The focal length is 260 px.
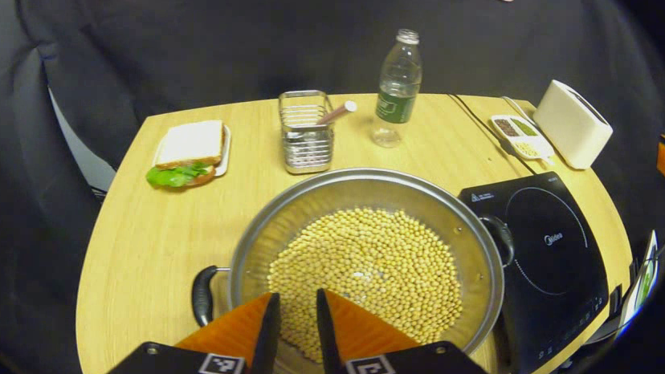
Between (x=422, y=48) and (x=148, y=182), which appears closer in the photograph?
(x=148, y=182)

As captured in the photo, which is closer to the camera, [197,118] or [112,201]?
[112,201]

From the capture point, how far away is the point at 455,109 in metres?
0.520

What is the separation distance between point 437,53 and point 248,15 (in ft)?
1.375

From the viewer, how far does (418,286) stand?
258 mm

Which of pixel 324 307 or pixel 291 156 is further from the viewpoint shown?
pixel 291 156

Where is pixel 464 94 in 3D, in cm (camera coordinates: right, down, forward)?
(37.0, -27.5, 59.3)

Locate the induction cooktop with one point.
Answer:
(545, 258)

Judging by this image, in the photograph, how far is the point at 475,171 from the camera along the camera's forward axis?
1.318ft

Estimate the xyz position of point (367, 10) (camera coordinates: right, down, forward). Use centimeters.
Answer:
(8.3, -37.9, 37.9)

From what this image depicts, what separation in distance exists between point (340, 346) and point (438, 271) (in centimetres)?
21.6

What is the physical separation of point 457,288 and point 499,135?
1.338 feet

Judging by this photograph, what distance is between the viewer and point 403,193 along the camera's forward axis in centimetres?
28.6

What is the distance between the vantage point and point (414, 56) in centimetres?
29.8

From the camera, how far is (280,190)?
0.356 meters

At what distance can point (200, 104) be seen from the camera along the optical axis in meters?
0.490

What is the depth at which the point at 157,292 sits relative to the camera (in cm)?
23.6

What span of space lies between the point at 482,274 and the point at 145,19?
683mm
